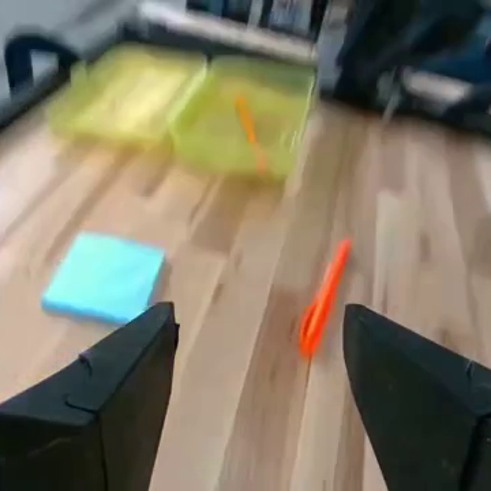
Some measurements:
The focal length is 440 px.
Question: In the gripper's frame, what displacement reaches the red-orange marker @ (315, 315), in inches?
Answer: 2.4 inches right, 4.6 inches down and 8.7 inches forward

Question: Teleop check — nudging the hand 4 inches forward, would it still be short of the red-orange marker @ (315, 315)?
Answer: Yes

